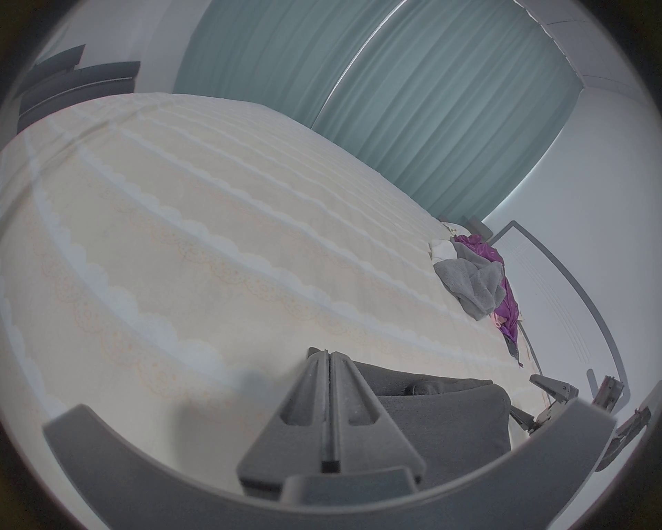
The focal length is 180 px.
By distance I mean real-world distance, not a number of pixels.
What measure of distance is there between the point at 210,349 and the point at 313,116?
5.115 ft

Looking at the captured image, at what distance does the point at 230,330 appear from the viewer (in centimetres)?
9.3

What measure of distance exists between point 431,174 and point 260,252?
62.18 inches

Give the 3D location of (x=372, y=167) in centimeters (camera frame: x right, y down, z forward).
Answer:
(33.0, -78.2, 130.0)

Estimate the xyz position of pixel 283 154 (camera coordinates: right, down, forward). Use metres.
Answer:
(-0.100, -0.235, 0.334)

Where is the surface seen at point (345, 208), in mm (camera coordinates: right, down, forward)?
(25, -97, 299)

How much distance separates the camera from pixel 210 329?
0.086 m

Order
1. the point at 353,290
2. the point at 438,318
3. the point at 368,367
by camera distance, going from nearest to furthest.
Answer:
the point at 368,367
the point at 353,290
the point at 438,318

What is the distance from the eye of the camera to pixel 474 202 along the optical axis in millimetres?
1305

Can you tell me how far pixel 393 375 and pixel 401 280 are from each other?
146 millimetres

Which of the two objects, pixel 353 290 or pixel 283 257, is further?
pixel 353 290

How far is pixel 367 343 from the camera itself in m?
0.139

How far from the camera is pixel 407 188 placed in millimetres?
1349

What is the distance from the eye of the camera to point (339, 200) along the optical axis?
1.019ft

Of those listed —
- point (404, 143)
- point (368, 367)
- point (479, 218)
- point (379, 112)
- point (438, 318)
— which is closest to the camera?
point (368, 367)

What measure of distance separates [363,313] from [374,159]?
4.708 feet

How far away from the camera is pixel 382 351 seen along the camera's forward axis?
0.467 ft

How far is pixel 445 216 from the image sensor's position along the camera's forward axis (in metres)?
1.454

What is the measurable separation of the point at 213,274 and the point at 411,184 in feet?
5.176

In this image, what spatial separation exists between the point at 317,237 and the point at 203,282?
127 millimetres

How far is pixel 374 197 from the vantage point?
48.8cm

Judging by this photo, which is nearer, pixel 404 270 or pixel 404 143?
pixel 404 270
